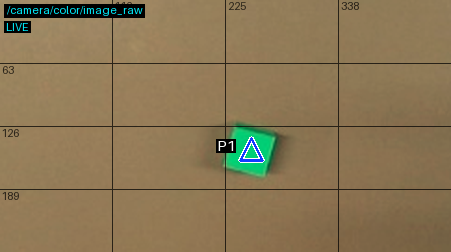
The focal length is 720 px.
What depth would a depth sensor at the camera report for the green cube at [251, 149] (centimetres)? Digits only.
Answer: 57.9
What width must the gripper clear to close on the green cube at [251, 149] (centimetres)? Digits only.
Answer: 3.7
